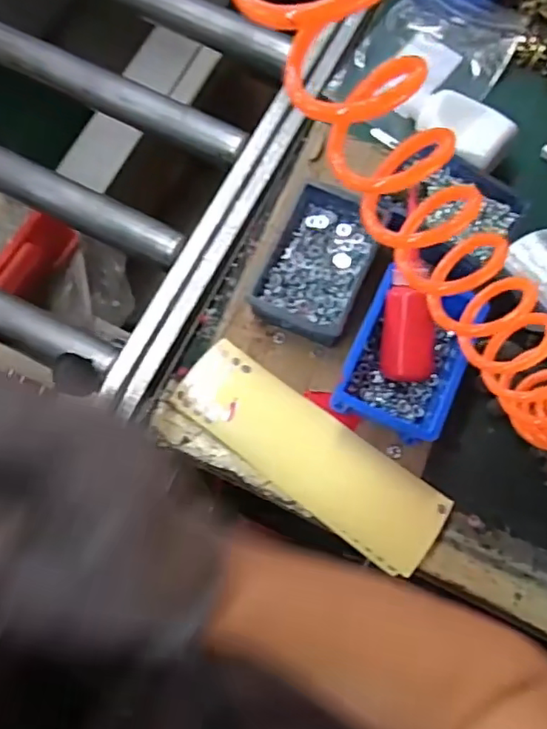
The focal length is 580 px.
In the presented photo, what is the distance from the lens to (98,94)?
0.697 metres

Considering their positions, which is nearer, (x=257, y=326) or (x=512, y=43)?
(x=257, y=326)

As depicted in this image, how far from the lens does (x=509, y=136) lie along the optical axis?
590 mm

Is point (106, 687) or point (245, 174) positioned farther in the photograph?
point (245, 174)

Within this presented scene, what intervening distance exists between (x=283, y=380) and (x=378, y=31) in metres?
0.443

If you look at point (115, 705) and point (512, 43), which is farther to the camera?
point (512, 43)

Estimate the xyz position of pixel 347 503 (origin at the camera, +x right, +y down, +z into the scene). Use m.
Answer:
(0.068, 0.128, 0.528)

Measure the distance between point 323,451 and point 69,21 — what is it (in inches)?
51.41

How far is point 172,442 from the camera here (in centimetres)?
53.5

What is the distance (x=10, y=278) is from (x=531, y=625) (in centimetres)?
71.0

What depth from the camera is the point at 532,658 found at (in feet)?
0.957

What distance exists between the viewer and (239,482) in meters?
0.538

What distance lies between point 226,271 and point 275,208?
0.087 m

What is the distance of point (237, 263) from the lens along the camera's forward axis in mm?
595

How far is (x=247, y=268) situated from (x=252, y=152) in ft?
0.492

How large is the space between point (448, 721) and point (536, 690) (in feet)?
0.157

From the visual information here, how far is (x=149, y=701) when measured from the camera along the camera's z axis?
539 millimetres

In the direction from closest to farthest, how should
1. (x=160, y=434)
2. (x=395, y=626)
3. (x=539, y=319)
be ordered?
1. (x=395, y=626)
2. (x=539, y=319)
3. (x=160, y=434)

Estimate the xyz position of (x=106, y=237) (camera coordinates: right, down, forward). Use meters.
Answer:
(-0.185, -0.140, 0.646)

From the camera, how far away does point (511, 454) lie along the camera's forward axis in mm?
548

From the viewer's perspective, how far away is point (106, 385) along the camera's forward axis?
575mm

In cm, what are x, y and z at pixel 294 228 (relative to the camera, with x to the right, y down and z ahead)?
(2.0, -13.4, 57.6)

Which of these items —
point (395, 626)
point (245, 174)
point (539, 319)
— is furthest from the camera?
point (245, 174)
